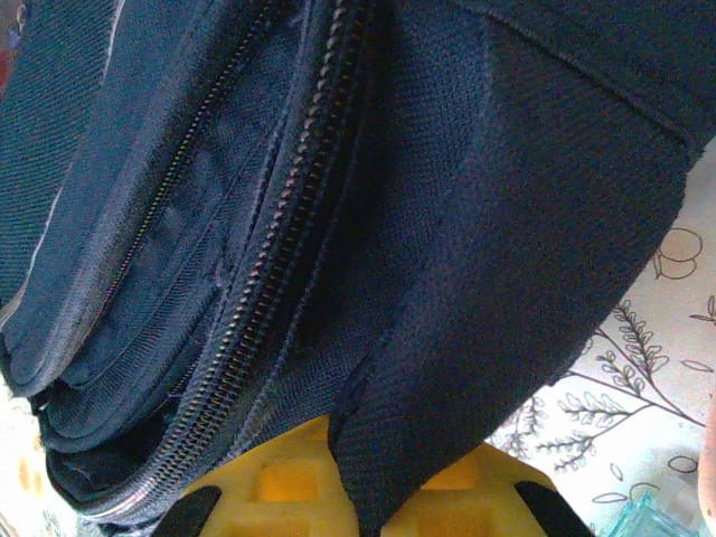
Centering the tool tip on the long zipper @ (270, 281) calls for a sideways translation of two centimetres left.
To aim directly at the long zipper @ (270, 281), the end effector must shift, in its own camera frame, up.
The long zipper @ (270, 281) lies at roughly nine centimetres from the camera.
